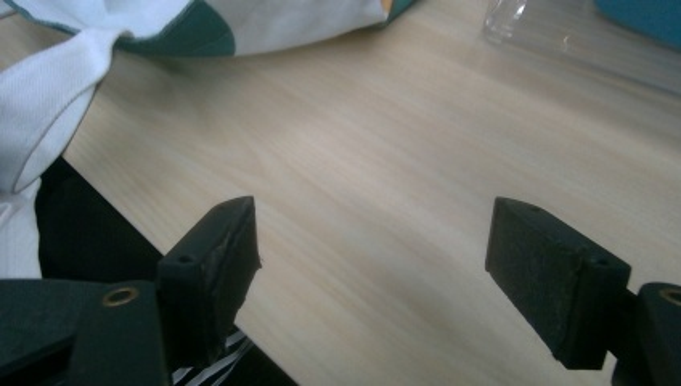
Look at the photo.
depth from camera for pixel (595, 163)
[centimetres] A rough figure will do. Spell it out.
Sixteen centimetres.
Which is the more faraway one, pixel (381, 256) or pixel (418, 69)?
Pixel (418, 69).
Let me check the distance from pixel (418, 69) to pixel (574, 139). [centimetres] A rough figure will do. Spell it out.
Nine centimetres.
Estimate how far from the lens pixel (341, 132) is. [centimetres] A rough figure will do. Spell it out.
Nineteen centimetres.
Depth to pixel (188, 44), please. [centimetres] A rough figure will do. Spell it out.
Seventeen centimetres.
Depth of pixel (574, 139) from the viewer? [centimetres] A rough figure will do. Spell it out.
Seventeen centimetres.
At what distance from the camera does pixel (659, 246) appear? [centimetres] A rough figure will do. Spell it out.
Fourteen centimetres.
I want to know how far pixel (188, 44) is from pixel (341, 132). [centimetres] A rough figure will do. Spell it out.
Nine centimetres.
